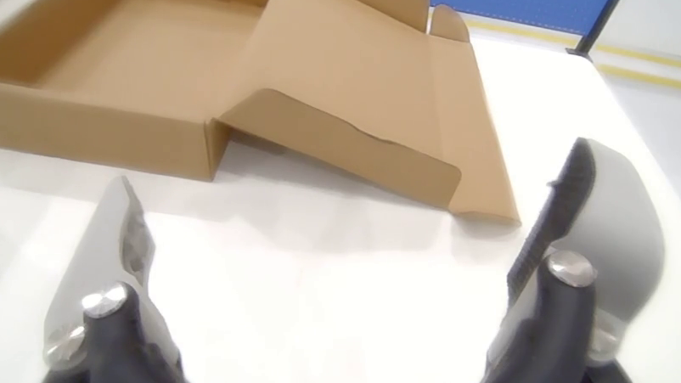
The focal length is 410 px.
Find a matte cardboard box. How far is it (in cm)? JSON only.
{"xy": [158, 49], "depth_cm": 45.3}
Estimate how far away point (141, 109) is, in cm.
29.1
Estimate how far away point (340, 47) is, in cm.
43.2
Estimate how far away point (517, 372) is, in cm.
6.7
